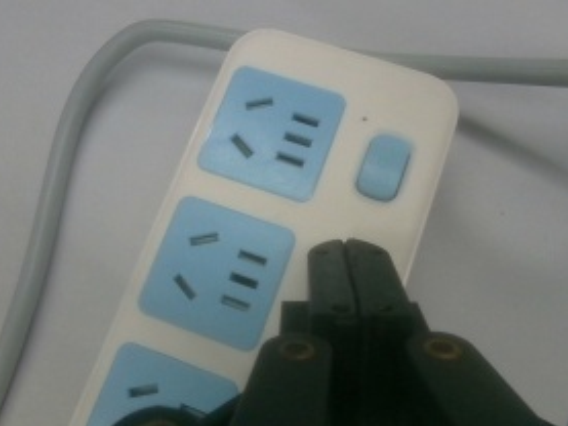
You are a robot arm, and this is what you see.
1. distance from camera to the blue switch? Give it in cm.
12.3
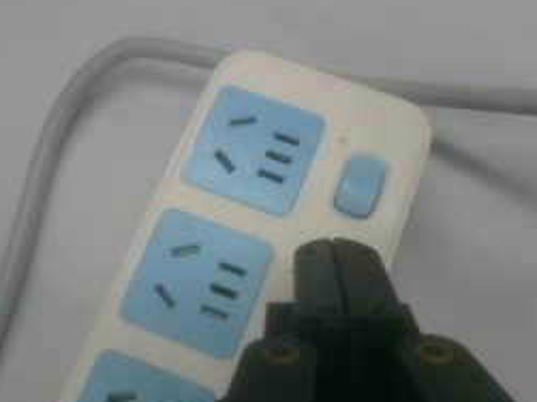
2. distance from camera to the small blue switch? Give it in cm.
13.4
